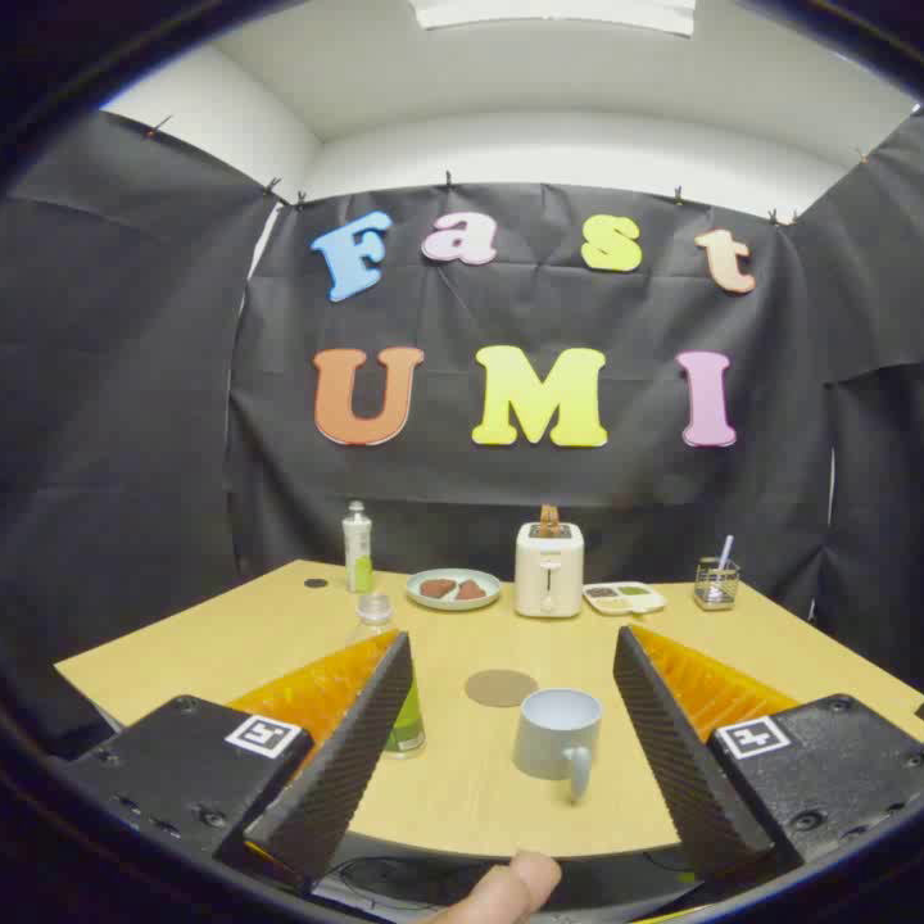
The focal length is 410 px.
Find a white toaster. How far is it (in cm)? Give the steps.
Location: (546, 553)
Edge pixels: (515, 570), (581, 570)
Size in pixels = 581 − 515 = 66 px
Real size ≈ 12.5 cm
Distance = focal length × real size / size in pixels = 410 × 12.5 / 66 = 77.7 cm
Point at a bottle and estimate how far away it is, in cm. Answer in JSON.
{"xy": [358, 528], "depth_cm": 83.0}
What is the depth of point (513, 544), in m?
1.074
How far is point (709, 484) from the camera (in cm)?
106.6
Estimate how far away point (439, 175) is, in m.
1.063
